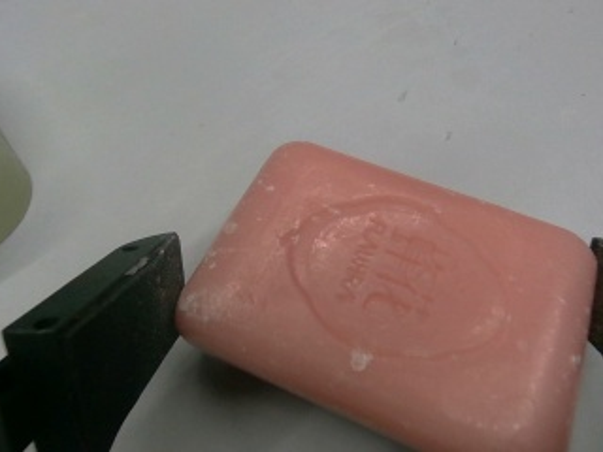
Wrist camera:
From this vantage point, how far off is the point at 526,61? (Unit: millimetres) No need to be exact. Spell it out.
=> One hundred forty-five millimetres
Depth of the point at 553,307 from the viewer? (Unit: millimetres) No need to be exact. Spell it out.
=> Seventy-two millimetres
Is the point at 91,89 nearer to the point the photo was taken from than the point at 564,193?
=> No
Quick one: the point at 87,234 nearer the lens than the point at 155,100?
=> Yes
